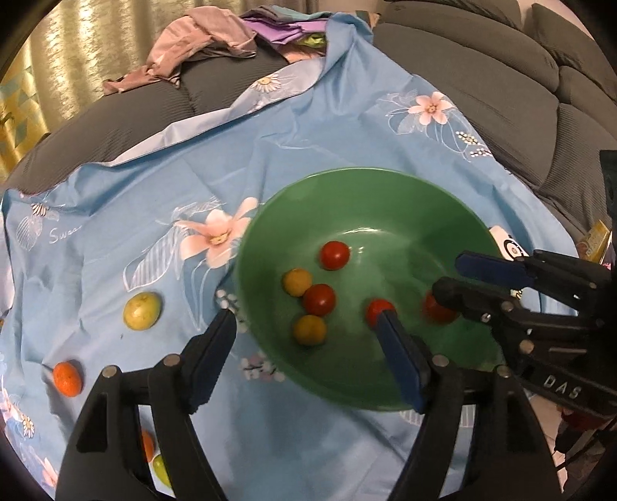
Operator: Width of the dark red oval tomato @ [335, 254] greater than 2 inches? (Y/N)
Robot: N
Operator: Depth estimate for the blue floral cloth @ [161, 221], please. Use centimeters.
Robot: 28.7 centimeters.
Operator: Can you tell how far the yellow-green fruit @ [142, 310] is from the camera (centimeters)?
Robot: I'd estimate 18.5 centimeters.
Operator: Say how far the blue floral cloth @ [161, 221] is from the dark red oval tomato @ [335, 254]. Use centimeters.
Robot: approx 24.6 centimeters
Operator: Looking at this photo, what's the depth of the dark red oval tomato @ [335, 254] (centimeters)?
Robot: Looks like 22.6 centimeters.
